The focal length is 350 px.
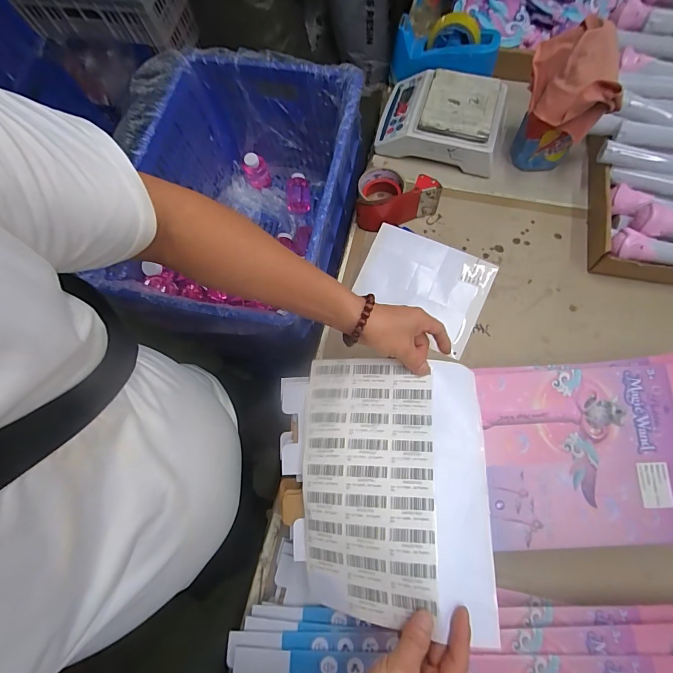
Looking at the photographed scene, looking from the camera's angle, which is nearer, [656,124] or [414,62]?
[656,124]

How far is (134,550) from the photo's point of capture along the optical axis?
0.273 m

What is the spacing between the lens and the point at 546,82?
528 mm

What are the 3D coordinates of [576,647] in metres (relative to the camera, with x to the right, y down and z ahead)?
(0.280, 0.361, 0.380)

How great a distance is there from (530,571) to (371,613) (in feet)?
0.876

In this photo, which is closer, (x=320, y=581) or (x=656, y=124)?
(x=320, y=581)

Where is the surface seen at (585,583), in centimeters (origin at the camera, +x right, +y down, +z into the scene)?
(34.1, 33.6, 44.8)

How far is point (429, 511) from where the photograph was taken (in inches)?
14.06

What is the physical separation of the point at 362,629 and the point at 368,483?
192 mm

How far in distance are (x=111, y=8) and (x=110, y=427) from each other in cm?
205.9

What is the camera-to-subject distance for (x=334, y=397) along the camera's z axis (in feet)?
1.410

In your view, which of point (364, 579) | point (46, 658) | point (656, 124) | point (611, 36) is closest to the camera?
point (46, 658)

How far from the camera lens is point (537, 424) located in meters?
0.406

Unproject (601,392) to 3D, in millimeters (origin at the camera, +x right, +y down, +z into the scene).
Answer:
(328, 70, 408)

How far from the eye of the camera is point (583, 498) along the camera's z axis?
0.384 meters

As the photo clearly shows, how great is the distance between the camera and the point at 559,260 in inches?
23.42

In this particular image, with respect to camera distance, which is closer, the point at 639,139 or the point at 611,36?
the point at 611,36

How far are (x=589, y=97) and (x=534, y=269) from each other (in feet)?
0.821

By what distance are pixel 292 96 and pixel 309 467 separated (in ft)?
2.302

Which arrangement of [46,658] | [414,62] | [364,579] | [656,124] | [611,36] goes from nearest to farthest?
1. [46,658]
2. [364,579]
3. [611,36]
4. [656,124]
5. [414,62]

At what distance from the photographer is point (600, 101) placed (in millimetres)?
485

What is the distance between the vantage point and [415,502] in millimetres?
364

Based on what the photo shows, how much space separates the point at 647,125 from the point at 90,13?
2.139 metres
